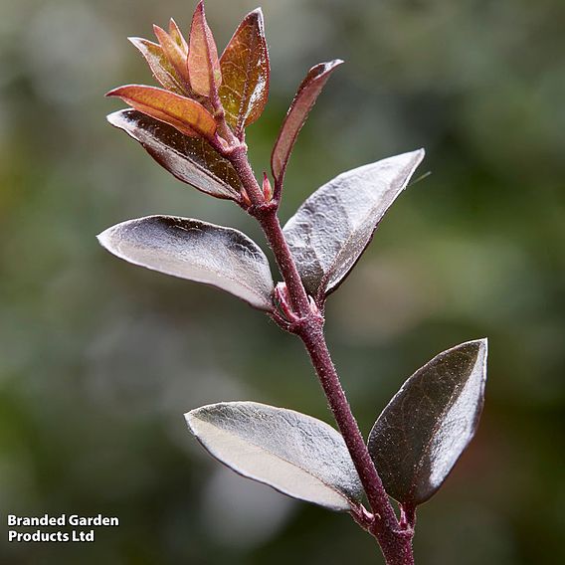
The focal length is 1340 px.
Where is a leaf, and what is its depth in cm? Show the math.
Position in the image: (281, 450)
Edges: (189, 412), (360, 487)
Span in pixels = sqrt((360 - 189)^2 + (487 - 412)^2) = 187 px
Actual span: about 3.0 cm
Depth = focal length * actual span / span in pixels = 1340 * 3.0 / 187 = 21.5 cm
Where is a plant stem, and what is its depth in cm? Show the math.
Position in the image: (327, 371)
Edges: (241, 150), (402, 562)
Span in pixels = sqrt((402 - 241)^2 + (562 - 150)^2) = 442 px
Actual span: about 6.9 cm
Depth = focal length * actual span / span in pixels = 1340 * 6.9 / 442 = 20.9 cm
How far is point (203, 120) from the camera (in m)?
0.216
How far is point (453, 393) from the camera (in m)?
0.215
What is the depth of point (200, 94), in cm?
22.2
